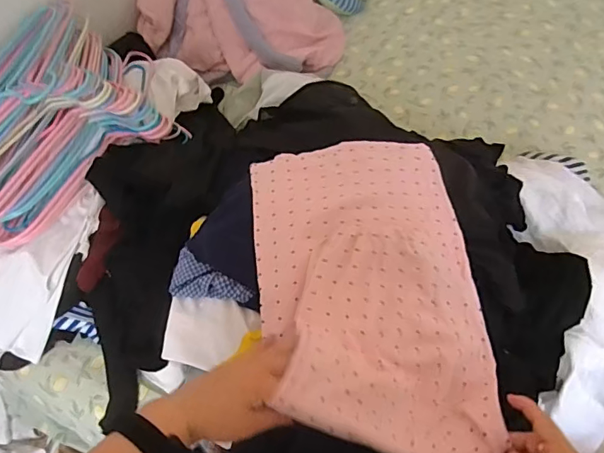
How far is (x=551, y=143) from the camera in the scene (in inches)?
39.66

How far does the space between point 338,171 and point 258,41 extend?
555 millimetres

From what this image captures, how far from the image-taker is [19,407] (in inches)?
36.89

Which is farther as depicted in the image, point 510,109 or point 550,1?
point 550,1

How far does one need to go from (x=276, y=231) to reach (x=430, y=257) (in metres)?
0.19

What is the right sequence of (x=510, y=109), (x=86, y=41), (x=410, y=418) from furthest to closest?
(x=510, y=109) → (x=86, y=41) → (x=410, y=418)

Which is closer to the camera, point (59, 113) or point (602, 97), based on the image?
point (59, 113)

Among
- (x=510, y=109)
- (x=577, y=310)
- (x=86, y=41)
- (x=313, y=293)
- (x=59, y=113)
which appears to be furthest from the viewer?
(x=510, y=109)

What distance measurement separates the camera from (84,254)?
2.523ft

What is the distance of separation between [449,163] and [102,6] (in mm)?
878

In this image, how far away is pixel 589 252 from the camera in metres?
0.75

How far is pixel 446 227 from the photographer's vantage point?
2.132 ft

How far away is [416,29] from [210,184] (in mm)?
784

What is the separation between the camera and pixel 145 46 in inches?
42.58

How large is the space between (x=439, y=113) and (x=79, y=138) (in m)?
0.74

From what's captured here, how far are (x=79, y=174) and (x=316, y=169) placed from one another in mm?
420

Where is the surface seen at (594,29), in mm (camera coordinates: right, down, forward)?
(707, -474, 1212)

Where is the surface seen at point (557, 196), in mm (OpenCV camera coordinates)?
(431, -49, 826)

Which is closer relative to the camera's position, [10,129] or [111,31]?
[10,129]

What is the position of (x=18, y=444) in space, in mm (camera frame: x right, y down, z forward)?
(-577, 445, 915)

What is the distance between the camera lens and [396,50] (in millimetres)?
1202

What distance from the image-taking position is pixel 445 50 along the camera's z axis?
120.1cm

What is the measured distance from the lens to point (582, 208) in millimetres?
809
